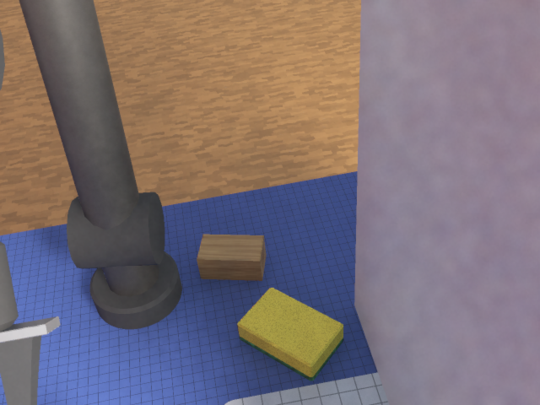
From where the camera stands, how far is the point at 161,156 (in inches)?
88.32

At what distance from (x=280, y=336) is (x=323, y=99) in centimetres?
186.9

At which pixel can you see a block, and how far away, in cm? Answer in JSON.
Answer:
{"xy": [232, 257], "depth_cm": 72.4}

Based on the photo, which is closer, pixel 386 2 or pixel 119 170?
pixel 386 2

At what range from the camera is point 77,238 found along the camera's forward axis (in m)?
0.632

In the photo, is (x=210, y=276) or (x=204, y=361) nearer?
(x=204, y=361)

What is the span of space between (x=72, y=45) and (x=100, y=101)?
0.185ft

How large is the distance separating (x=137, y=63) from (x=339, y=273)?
2.216 meters

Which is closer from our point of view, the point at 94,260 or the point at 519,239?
the point at 519,239

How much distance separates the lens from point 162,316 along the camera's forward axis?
70.4cm

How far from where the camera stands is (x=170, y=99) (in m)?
2.518

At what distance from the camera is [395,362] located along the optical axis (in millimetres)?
557

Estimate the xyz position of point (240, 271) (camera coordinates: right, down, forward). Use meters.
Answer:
(-0.033, 0.079, 0.734)

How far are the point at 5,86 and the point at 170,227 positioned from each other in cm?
217.3

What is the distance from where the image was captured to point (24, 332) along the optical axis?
0.362 m

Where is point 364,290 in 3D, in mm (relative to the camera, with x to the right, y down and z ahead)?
(94, 88, 638)

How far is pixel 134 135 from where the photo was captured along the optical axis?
92.58 inches

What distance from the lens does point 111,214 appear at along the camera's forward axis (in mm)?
622

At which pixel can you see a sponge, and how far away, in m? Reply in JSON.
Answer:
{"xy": [291, 333], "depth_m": 0.650}
